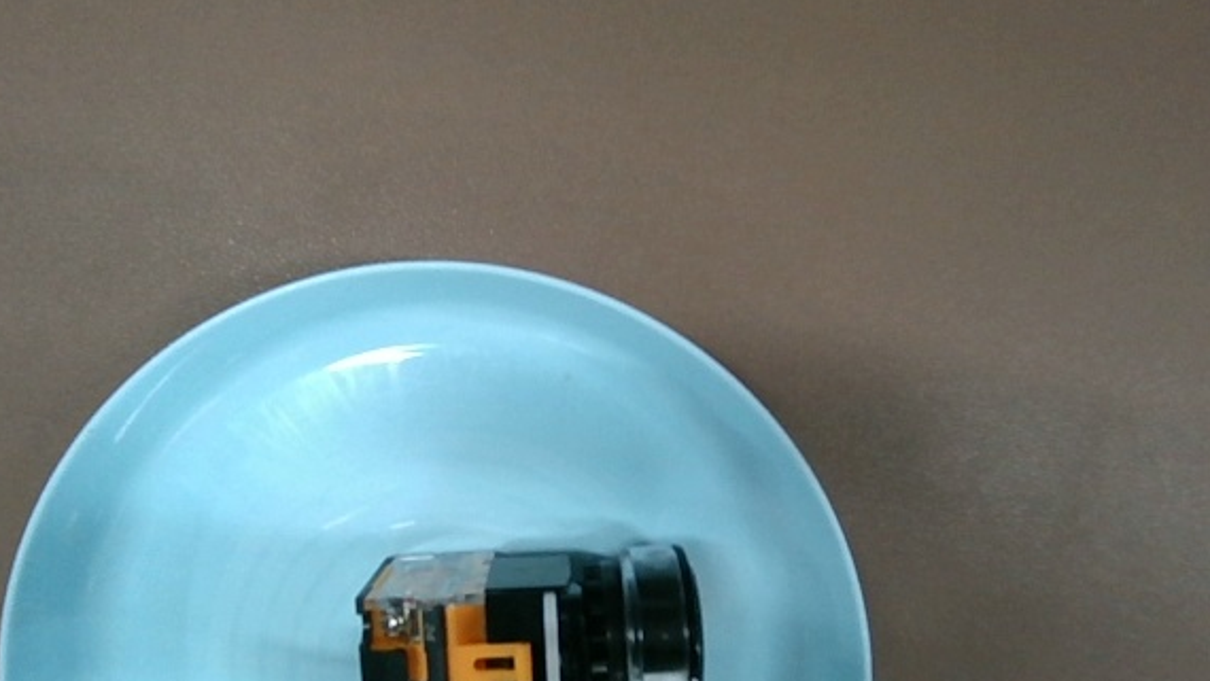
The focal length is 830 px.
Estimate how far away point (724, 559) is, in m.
0.18
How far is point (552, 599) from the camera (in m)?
0.16
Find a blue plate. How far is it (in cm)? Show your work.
Position in the image: (376, 412)
Edges: (7, 598), (860, 598)
Apparent span = 860 − 7 = 853 px
True span ≈ 18.0 cm
Depth = focal length × true span / apparent span = 830 × 18.0 / 853 = 17.5 cm
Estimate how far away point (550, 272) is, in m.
0.18
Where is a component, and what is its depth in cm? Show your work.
Position in the image: (485, 641)
Edges: (359, 650), (700, 632)
Apparent span = √((700 − 359)² + (650 − 632)²) = 341 px
True span ≈ 6.7 cm
Depth = focal length × true span / apparent span = 830 × 6.7 / 341 = 16.3 cm
